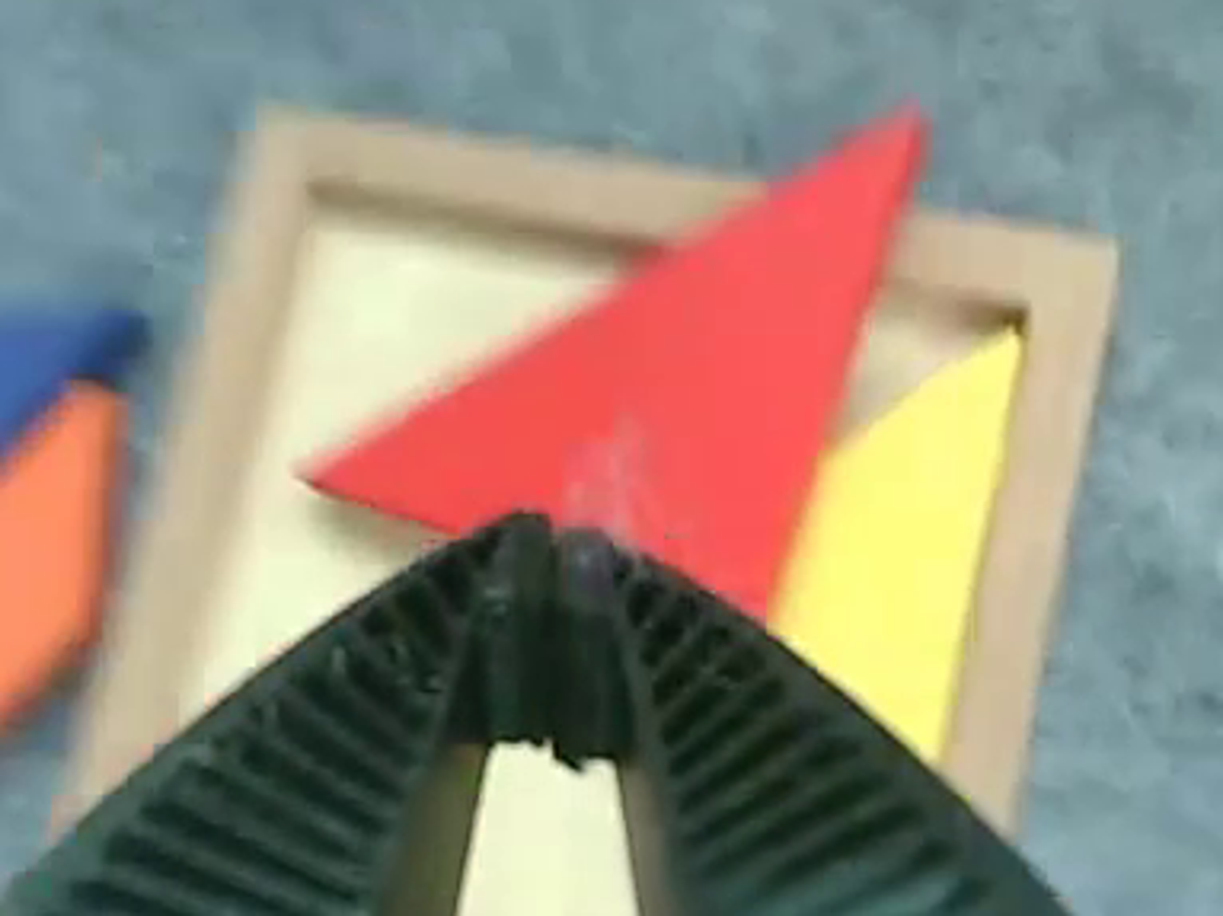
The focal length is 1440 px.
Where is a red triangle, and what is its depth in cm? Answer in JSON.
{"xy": [665, 413], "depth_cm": 17.8}
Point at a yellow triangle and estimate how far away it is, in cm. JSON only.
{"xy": [879, 579], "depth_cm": 17.8}
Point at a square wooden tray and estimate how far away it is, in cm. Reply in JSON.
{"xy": [381, 253], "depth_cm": 20.5}
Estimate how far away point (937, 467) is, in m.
0.179
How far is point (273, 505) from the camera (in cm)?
20.0
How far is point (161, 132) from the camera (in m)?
0.219
